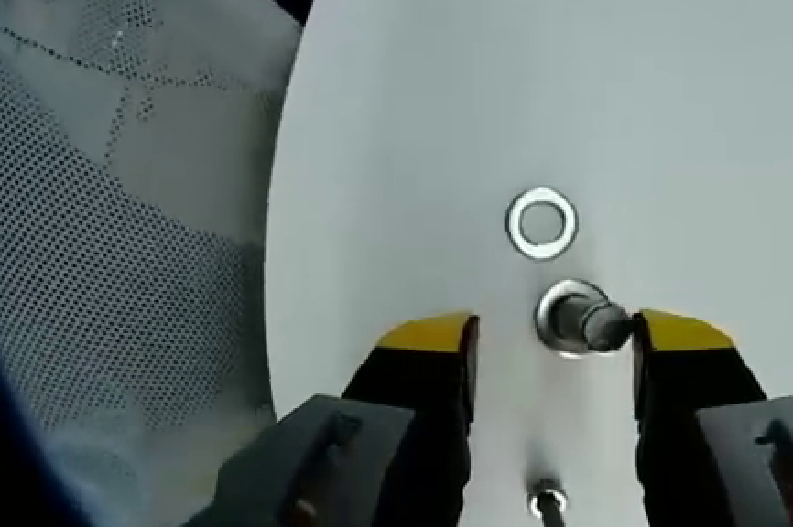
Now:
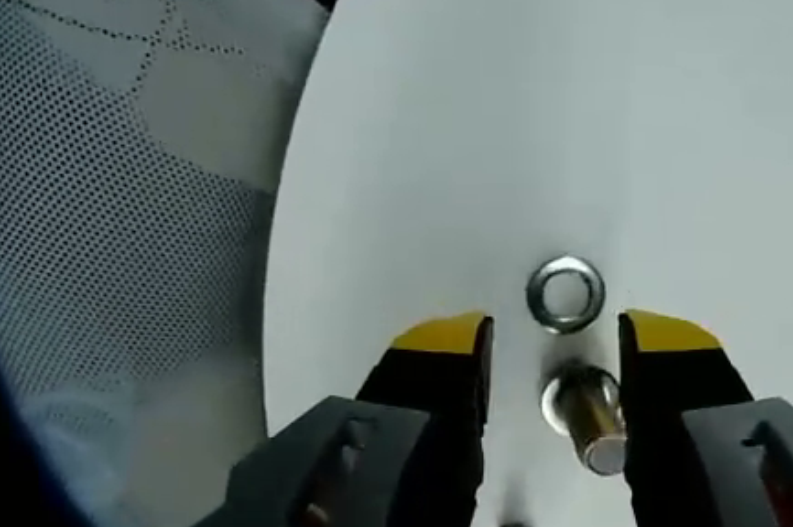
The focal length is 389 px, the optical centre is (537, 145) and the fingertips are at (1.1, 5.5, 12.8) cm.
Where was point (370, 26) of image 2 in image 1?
[338, 49]
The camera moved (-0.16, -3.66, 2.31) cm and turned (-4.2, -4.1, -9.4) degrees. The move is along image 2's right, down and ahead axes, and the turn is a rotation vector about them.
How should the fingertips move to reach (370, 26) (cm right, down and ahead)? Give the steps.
In image 1: (338, 49)
Lens distortion: too large to triangulate
Estimated depth ≈ 20.1 cm
Right of the camera ≈ -9.6 cm
Down from the camera ≈ -6.9 cm
Offset = (right, down, depth) - fingertips = (-9.6, -6.9, 20.1) - (1.1, 5.5, 12.8) = (-10.7, -12.4, 7.3) cm
Would closing now pinch that exact spot? no
